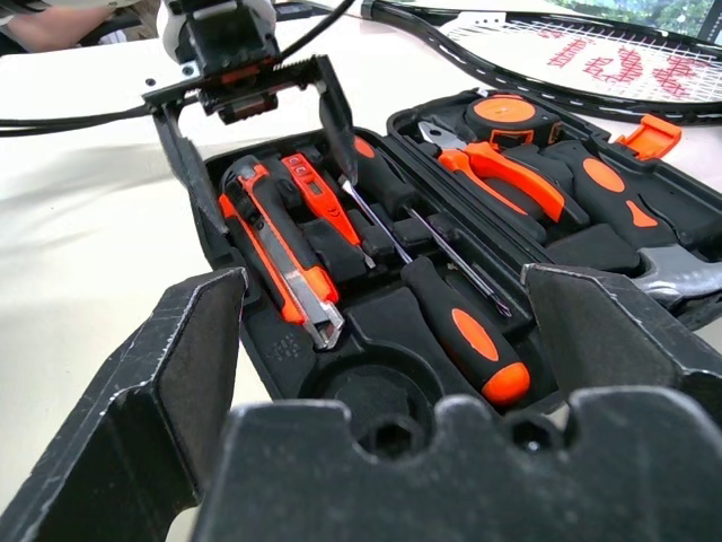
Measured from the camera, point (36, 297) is 0.239 m away.
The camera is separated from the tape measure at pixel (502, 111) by 0.337 m.
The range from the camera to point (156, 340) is 0.064 m.
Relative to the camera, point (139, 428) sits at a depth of 0.058 m.
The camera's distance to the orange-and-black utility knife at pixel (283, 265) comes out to 0.228 m.
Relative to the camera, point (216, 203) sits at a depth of 0.235 m.
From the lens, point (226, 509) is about 0.039 m away.
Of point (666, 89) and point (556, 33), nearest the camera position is point (666, 89).
